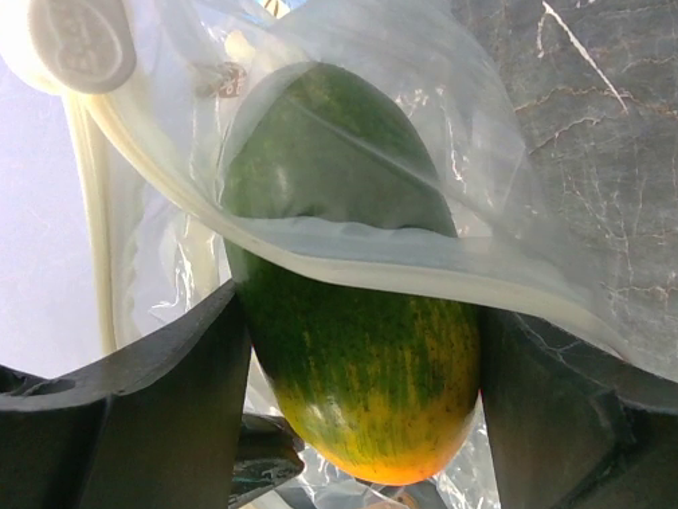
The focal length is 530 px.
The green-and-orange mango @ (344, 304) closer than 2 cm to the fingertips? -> No.
